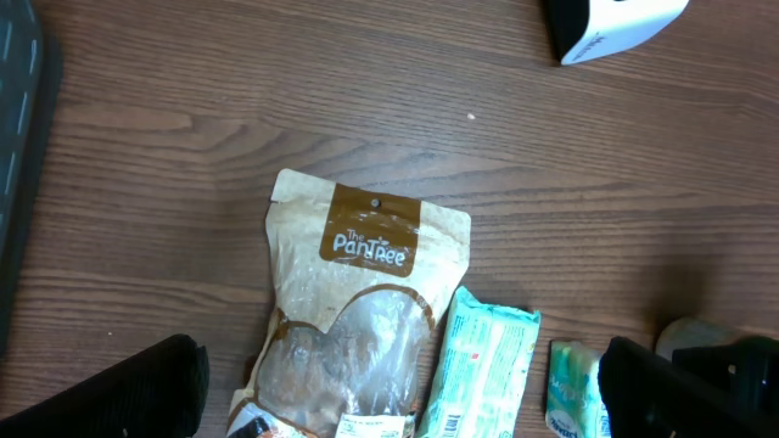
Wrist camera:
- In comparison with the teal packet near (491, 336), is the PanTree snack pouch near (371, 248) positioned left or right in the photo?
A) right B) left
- B) left
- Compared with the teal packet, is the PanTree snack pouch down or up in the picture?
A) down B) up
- B) up
